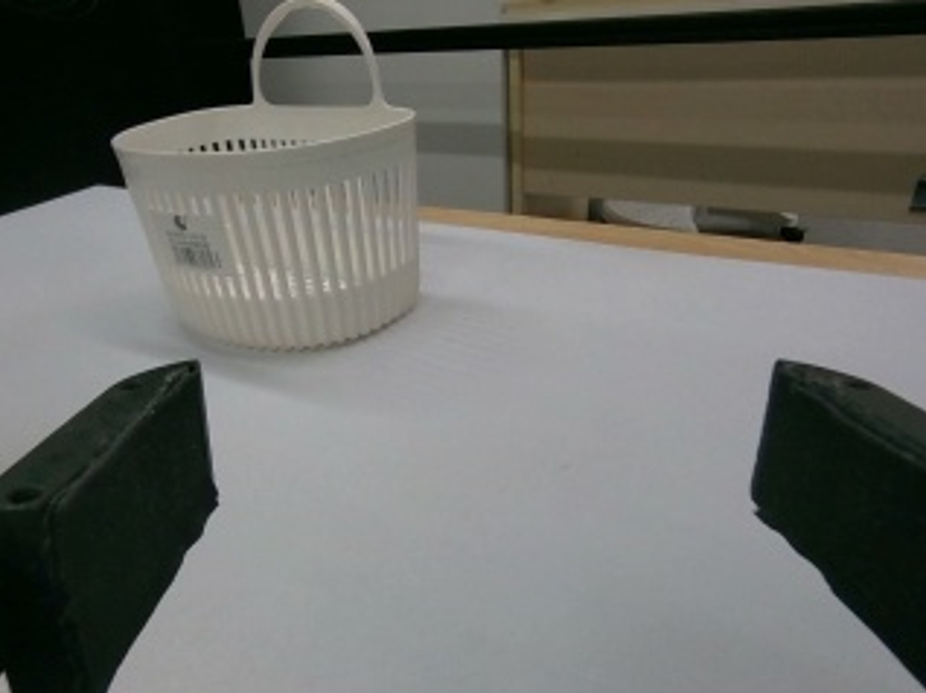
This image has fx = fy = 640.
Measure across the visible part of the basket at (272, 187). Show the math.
Real size ≈ 13.7 cm
Edges: (147, 232), (413, 137)
Size in the image = √((413 − 147)² + (232 − 137)²) = 282 px
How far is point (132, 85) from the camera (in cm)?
149.7
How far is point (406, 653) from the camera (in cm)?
16.8
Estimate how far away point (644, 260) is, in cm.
38.7
